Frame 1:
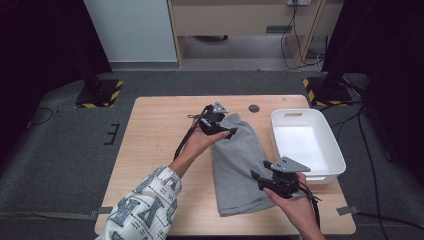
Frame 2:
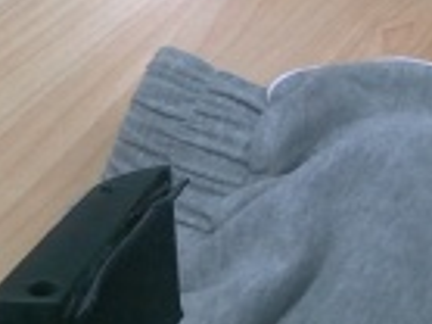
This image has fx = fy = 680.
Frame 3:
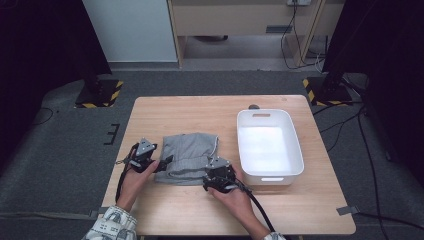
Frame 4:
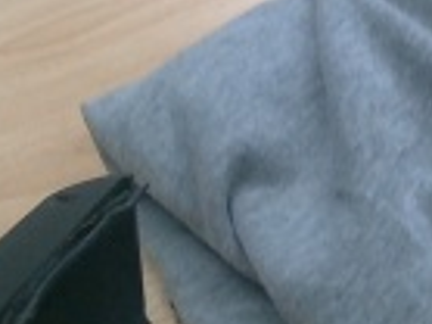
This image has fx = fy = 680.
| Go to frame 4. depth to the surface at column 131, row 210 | 95 mm |
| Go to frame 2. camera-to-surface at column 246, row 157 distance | 204 mm |
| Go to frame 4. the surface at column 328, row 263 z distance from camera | 133 mm |
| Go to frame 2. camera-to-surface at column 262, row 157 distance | 200 mm |
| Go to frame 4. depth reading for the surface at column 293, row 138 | 151 mm |
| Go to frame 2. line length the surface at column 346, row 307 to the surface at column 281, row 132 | 56 mm |
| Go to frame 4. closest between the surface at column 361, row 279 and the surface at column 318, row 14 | the surface at column 361, row 279 |
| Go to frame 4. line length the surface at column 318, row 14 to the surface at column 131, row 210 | 91 mm |
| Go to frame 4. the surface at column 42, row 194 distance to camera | 185 mm |
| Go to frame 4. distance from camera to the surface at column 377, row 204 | 136 mm |
